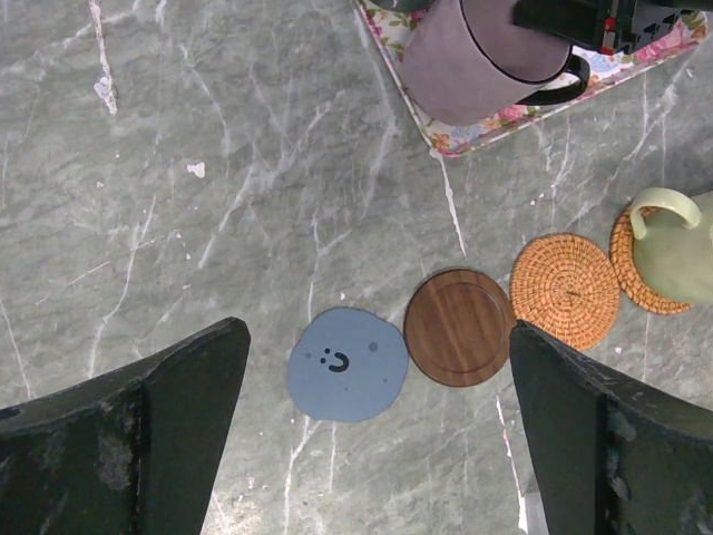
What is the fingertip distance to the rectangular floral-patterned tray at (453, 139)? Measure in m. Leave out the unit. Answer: 0.266
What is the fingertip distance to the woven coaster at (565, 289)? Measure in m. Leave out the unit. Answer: 0.283
